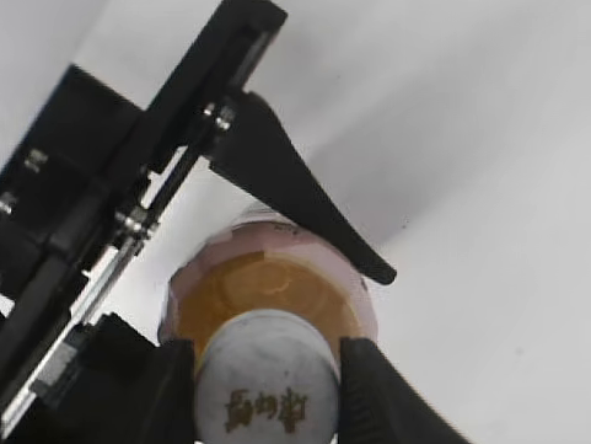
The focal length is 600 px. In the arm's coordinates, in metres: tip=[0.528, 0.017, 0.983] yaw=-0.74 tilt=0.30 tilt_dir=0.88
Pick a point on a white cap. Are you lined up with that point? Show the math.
White cap: pixel (266, 405)
Spot straight below the gripper: (268, 386)
Gap right in the picture ≈ 0.000 m
Gap up in the picture ≈ -0.001 m
Picture right, in the arm's axes = (cos(yaw), sin(yaw)) = (cos(-0.74), sin(-0.74)) = (0.738, -0.674)
Picture up, in the arm's axes = (-sin(yaw), cos(yaw)) = (0.674, 0.738)
Move = gap right · picture right + gap up · picture up = 0.000 · (0.738, -0.674) + (-0.001) · (0.674, 0.738) = (-0.001, -0.001) m
Goal = tip + move = (0.528, 0.017) + (-0.001, -0.001) = (0.527, 0.016) m
Length of the move = √((-0.001)² + (-0.001)²) = 0.001 m
Lined up (within 0.02 m)? 0.001 < 0.02, so yes
